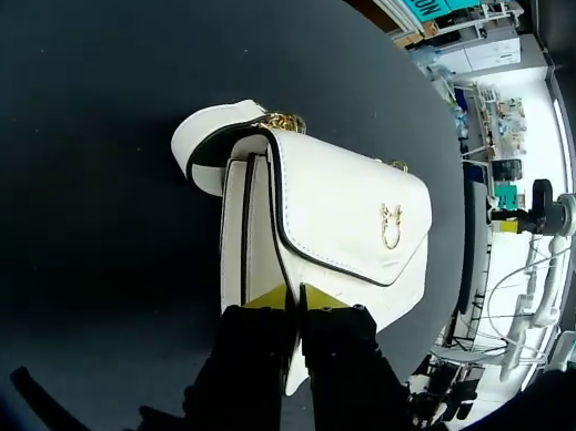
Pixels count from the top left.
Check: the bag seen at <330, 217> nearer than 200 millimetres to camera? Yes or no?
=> yes
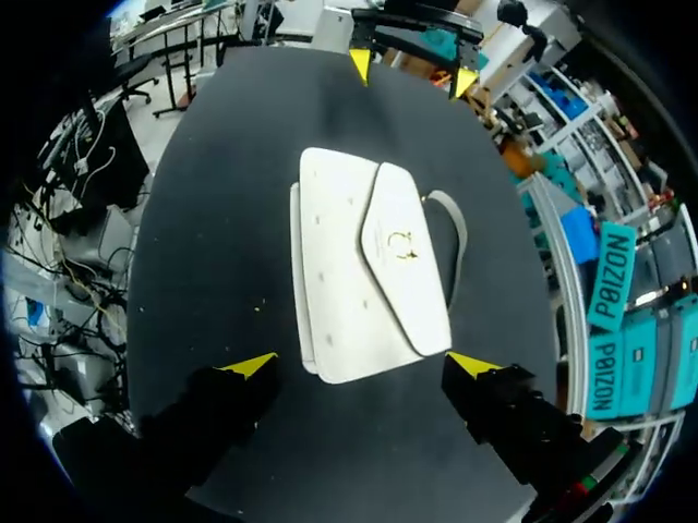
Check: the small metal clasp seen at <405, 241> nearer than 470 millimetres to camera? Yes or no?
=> yes
